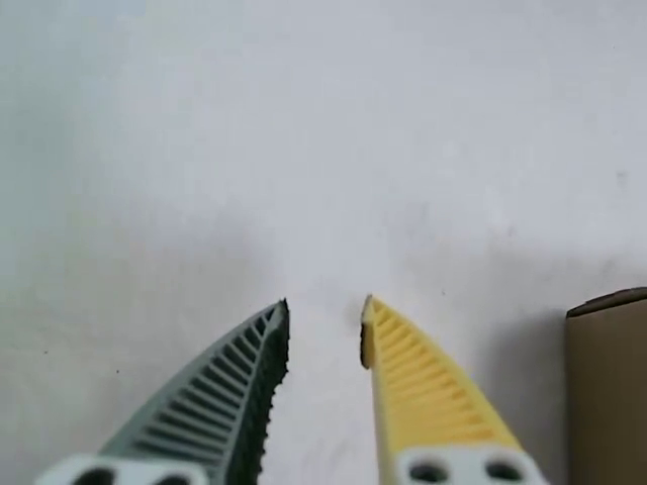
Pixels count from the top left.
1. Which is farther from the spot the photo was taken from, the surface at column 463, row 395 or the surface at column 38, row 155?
the surface at column 38, row 155
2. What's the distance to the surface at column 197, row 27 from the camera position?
22.5 cm
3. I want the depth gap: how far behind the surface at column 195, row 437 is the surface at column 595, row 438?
8.2 cm
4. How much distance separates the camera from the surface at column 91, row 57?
21.6 cm
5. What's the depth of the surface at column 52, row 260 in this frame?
18.8 cm
